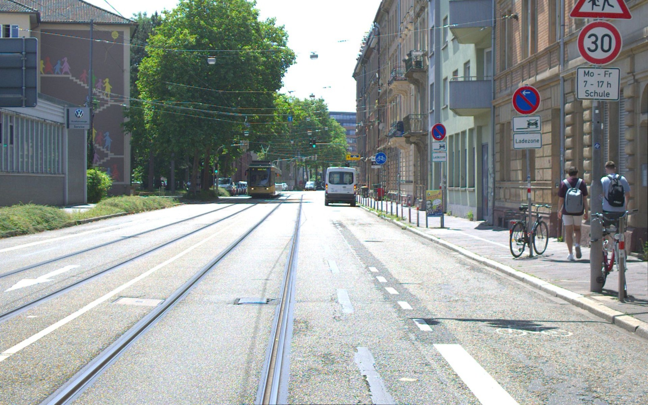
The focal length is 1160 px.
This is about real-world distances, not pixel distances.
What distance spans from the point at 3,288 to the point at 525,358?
868 cm

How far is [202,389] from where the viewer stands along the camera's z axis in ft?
28.3

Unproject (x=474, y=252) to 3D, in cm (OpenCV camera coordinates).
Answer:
(338, 119, 2560)

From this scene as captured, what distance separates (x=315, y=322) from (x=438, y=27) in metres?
49.3

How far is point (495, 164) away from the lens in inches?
1658

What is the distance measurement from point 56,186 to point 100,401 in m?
54.2

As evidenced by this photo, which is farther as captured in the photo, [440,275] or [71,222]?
[71,222]

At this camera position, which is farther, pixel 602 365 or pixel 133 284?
pixel 133 284

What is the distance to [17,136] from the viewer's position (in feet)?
175

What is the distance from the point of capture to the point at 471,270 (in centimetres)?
2081

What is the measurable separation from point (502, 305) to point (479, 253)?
1049 centimetres

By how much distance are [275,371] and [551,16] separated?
78.6 feet

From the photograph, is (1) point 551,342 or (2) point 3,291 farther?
(2) point 3,291

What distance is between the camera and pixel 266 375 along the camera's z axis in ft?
30.5

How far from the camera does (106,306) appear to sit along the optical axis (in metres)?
14.0

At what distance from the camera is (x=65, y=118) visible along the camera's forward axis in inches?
2496

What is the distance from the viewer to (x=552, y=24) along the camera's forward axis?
1243 inches

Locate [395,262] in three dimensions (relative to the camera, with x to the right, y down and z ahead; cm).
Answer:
(144, 124, 2257)

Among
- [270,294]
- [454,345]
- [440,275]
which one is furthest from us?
[440,275]

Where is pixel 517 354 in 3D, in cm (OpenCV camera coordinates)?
(183, 144, 1076)

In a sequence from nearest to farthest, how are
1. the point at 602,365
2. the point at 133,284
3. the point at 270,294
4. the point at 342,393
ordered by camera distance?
the point at 342,393, the point at 602,365, the point at 270,294, the point at 133,284

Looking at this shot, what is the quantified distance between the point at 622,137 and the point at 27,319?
15520 millimetres

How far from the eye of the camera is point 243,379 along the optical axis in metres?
9.16
